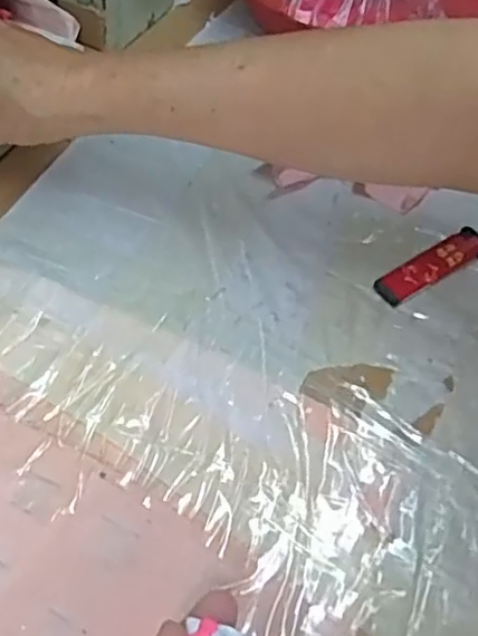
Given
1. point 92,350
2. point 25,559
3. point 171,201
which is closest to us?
point 25,559

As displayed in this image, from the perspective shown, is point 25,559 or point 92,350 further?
point 92,350

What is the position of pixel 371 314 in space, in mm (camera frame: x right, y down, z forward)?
(73, -4, 414)

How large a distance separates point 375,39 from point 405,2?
22.5 cm

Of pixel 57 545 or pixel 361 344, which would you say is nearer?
pixel 57 545

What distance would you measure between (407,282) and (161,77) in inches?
7.18

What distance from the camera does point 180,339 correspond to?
384 mm

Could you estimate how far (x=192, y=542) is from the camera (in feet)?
1.06

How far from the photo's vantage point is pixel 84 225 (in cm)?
42.7

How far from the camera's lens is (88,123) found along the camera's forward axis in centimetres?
36.9

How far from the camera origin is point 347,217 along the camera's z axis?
1.491 ft

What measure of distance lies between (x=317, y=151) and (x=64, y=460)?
0.20m

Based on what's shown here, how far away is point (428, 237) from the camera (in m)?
0.45

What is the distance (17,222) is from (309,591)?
263 millimetres

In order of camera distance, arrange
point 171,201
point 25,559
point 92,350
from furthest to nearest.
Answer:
point 171,201 → point 92,350 → point 25,559

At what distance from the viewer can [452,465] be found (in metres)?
0.37

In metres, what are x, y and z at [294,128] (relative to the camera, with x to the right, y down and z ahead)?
(0.027, -0.096, 0.354)

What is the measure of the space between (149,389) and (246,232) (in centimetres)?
12.6

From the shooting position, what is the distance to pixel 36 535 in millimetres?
316

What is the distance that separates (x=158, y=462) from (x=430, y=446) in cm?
13.6

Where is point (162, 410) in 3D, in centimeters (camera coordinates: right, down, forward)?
(-4.0, 4.6, 35.8)

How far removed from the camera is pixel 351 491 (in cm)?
35.0

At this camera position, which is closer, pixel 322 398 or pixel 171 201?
pixel 322 398
